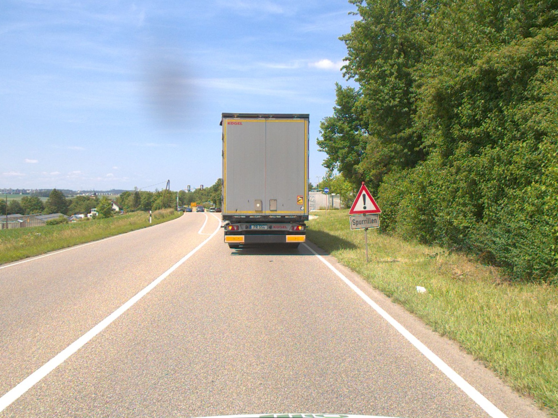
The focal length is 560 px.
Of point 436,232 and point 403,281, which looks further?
point 436,232

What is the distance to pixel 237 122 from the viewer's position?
15.9 m

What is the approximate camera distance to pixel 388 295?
370 inches

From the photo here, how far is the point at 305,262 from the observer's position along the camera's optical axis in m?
14.4

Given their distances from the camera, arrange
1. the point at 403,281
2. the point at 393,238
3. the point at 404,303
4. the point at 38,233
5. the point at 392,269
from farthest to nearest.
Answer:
the point at 38,233
the point at 393,238
the point at 392,269
the point at 403,281
the point at 404,303

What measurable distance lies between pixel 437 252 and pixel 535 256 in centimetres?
477

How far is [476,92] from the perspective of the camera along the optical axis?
14.2m

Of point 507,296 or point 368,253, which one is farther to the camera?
point 368,253

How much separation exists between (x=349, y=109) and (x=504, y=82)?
1301 inches

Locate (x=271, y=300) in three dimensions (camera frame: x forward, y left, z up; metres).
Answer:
(8.81, 0.13, -1.36)

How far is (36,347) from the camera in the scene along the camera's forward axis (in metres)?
5.88

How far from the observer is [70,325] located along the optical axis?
6957 millimetres

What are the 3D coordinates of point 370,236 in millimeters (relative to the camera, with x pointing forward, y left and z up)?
(21650, -3492, -1018)

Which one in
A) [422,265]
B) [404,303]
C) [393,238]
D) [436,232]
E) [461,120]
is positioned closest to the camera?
[404,303]

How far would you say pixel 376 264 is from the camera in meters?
12.9

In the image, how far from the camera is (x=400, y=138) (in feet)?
81.5

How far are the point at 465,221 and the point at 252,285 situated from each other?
642cm

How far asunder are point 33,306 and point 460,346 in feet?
20.0

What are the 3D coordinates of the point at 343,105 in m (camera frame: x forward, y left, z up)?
(44.60, -5.13, 7.82)

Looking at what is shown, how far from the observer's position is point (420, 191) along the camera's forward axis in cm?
1682

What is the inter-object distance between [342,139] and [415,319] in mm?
37741

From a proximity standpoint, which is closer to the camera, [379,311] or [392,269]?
[379,311]

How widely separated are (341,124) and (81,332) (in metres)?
39.3
